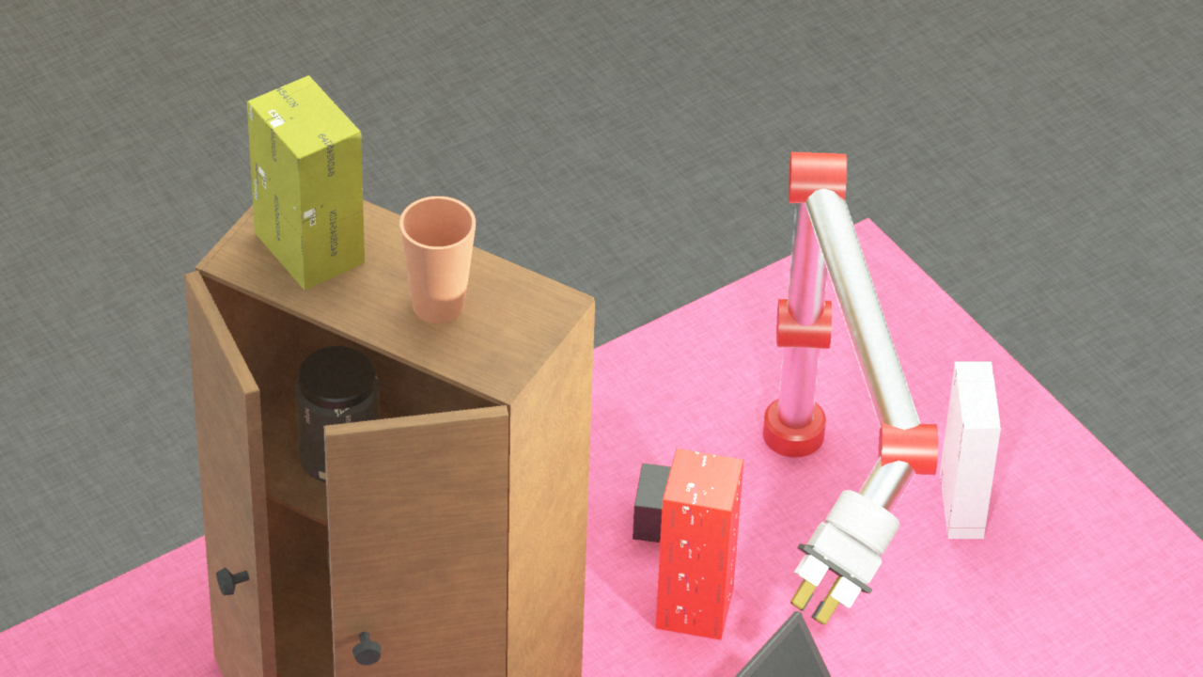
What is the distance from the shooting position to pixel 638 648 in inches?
153.11

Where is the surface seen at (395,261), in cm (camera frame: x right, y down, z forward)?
(-19.4, -7.2, 346.9)

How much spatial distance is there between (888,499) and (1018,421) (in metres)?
0.434

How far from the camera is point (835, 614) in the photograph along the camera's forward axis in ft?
12.887

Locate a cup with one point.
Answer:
(438, 256)

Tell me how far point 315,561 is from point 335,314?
1.955 feet

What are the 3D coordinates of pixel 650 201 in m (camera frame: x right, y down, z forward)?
(0.070, -0.195, 5.244)

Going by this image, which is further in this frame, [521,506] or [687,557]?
[687,557]

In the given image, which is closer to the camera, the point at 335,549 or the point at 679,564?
the point at 335,549

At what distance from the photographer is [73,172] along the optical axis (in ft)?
17.238

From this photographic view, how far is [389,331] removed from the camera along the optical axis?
340.6 centimetres

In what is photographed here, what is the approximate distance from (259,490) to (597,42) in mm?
2134

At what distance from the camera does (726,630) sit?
390.9 cm

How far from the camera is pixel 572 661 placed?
3.797 meters

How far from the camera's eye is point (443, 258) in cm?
334.1

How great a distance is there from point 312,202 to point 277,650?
677 mm

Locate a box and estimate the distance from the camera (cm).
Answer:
(969,449), 390.1 cm

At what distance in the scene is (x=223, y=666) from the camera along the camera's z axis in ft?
12.561

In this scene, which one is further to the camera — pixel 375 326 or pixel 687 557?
pixel 687 557
